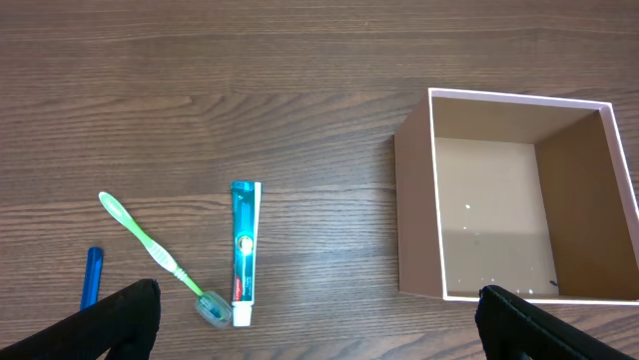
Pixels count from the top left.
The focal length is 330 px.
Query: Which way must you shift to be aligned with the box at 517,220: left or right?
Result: right
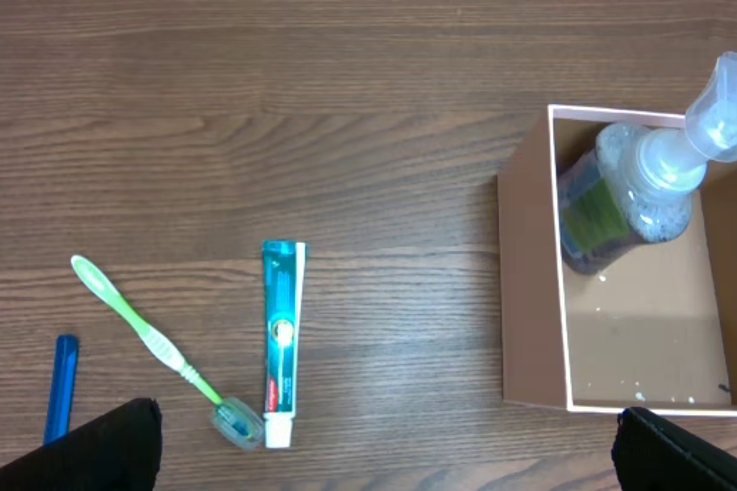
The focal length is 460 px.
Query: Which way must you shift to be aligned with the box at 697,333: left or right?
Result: right
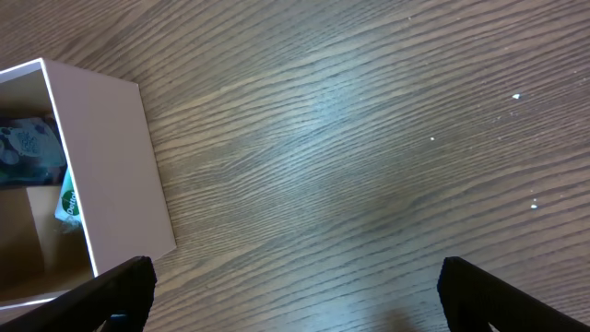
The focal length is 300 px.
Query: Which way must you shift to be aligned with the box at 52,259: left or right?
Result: left
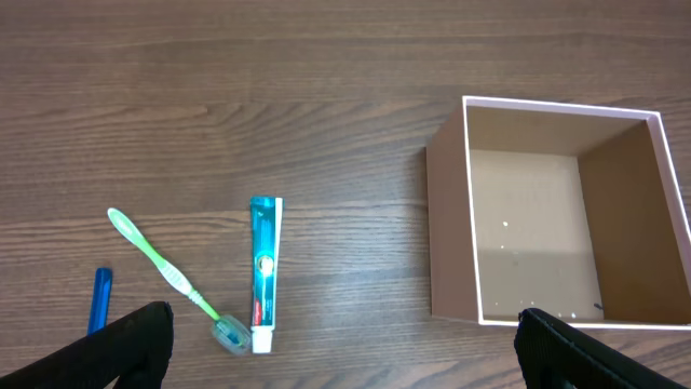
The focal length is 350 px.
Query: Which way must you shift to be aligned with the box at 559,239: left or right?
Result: right
